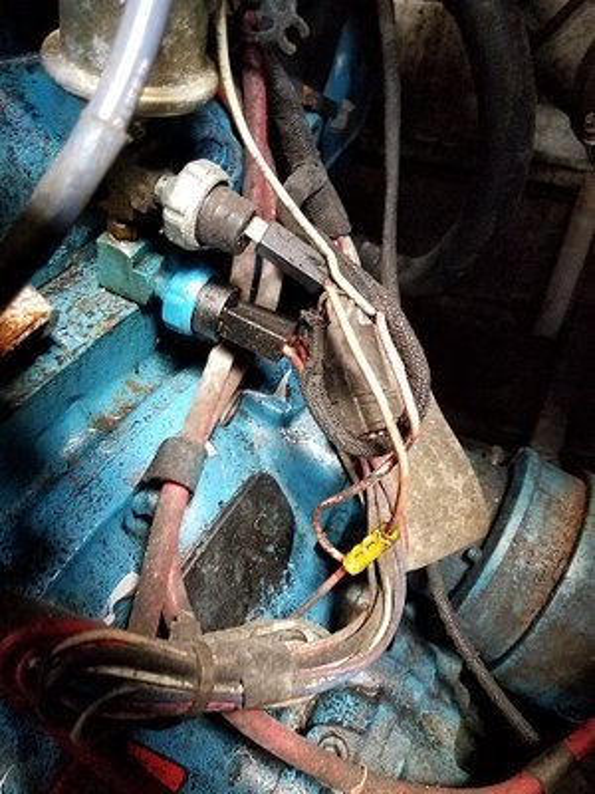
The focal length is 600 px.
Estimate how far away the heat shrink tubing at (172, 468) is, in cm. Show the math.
Edges: (176, 435), (158, 487)
Real span ~ 2.4 cm
Apparent span = sqrt((176 - 158)**2 + (487 - 435)**2) = 55 px
Distance from the camera = focal length * real span / apparent span = 600 * 2.4 / 55 = 26.2 cm
